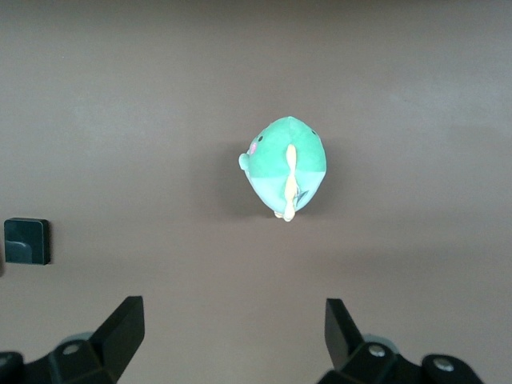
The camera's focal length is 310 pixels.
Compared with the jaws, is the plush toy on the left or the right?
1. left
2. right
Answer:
2
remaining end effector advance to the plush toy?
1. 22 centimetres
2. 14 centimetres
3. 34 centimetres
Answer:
1
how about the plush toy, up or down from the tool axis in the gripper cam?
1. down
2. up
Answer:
2
